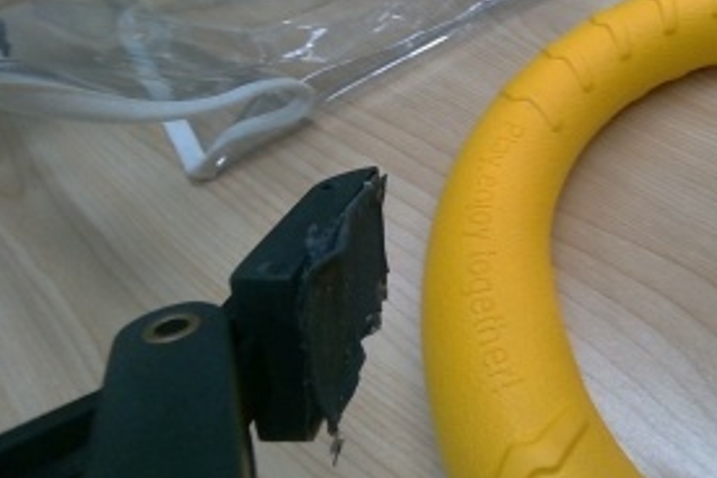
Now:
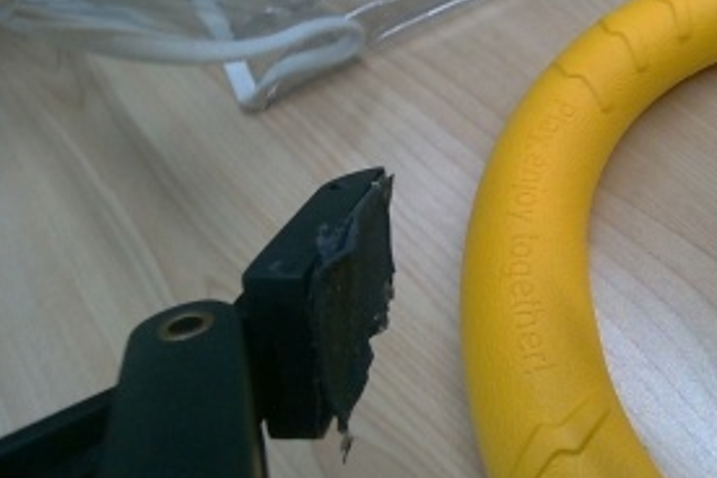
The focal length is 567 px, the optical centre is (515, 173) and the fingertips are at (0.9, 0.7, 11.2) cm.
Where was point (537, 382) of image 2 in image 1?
[506, 399]
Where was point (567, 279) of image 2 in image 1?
[530, 293]
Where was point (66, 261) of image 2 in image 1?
out of view
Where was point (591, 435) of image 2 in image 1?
[569, 449]
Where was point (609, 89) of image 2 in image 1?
[557, 108]
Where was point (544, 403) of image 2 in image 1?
[515, 421]
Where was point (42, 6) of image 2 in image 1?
out of view
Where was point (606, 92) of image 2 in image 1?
[554, 111]
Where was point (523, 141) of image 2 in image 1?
[474, 164]
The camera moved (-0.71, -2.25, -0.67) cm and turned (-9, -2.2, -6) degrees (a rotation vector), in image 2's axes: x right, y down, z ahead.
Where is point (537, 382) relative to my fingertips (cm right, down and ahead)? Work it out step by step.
Same point in image 1: (506, 399)
Lens distortion: small
Corrected for the turn = (506, 399) rotated by (9, 2.2, 6) degrees = (510, 300)
Disparity in y = 300 - 382 = -82 px
Pixels from centre = 300 - 173 = 127 px
Depth = (focal length × move down - pixels from centre × move ahead) / disparity = (567 × (-2.25) - 127 × (-0.67)) / (-82) = (-1275.75 - (-85.09)) / (-82) = -1190.66 / (-82) = 14.5 cm
Right of the camera = (x - centre x) × depth / focal length = (537 - 515) × 14.5 / 567 = 0.6 cm
Down from the camera = (y - centre y) × depth / focal length = (382 - 173) × 14.5 / 567 = 5.3 cm
Offset = (right, down, depth) - fingertips = (0.6, 5.3, 14.5) - (0.9, 0.7, 11.2) = (-0.3, 4.6, 3.3) cm
Between the fingers? no
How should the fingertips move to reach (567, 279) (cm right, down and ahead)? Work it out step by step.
Same point in image 1: (530, 293)
Lens distortion: small
Corrected for the turn = (530, 293) rotated by (9, 2.2, 6) degrees = (544, 204)
Disparity in y = 204 - 279 = -75 px
Pixels from centre = 204 - 173 = 31 px
Depth = (focal length × move down - pixels from centre × move ahead) / disparity = (567 × (-2.25) - 31 × (-0.67)) / (-75) = (-1275.75 - (-20.77)) / (-75) = -1254.98 / (-75) = 16.7 cm
Right of the camera = (x - centre x) × depth / focal length = (567 - 515) × 16.7 / 567 = 1.5 cm
Down from the camera = (y - centre y) × depth / focal length = (279 - 173) × 16.7 / 567 = 3.1 cm
Offset = (right, down, depth) - fingertips = (1.5, 3.1, 16.7) - (0.9, 0.7, 11.2) = (0.6, 2.4, 5.5) cm
Between the fingers? no
